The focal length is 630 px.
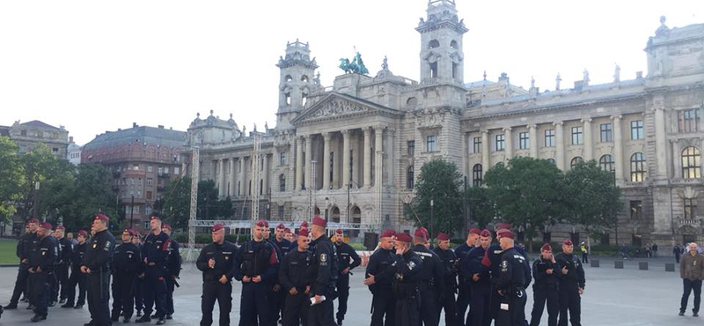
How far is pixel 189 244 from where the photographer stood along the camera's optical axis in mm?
49844

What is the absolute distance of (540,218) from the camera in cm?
5503

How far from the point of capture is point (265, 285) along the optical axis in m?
13.1

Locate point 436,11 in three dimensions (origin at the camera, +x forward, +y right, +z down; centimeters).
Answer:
(7644, 1014, -1820)

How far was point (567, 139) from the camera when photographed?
2662 inches

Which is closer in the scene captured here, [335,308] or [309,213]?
[335,308]

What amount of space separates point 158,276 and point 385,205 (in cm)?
6035

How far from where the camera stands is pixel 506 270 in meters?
12.1

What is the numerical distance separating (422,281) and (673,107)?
179ft

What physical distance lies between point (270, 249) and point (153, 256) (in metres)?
4.51

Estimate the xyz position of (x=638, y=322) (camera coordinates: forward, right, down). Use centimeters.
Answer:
(1686, 762, 423)

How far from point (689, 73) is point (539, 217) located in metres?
19.0

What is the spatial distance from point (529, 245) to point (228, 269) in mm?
49457

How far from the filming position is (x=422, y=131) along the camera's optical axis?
74.9 metres

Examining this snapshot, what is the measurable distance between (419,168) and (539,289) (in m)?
59.3

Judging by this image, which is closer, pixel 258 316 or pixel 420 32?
pixel 258 316

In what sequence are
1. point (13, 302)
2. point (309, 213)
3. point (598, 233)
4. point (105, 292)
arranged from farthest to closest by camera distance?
point (309, 213)
point (598, 233)
point (13, 302)
point (105, 292)

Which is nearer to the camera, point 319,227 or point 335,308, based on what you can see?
point 319,227

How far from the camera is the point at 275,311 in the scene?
14227 mm

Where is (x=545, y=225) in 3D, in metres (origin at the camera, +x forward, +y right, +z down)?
(64.12, 19.55, 6.37)

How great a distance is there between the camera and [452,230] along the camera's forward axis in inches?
2525

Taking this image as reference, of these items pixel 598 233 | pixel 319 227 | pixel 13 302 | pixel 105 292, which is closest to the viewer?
pixel 319 227

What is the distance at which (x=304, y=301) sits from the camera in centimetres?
1200
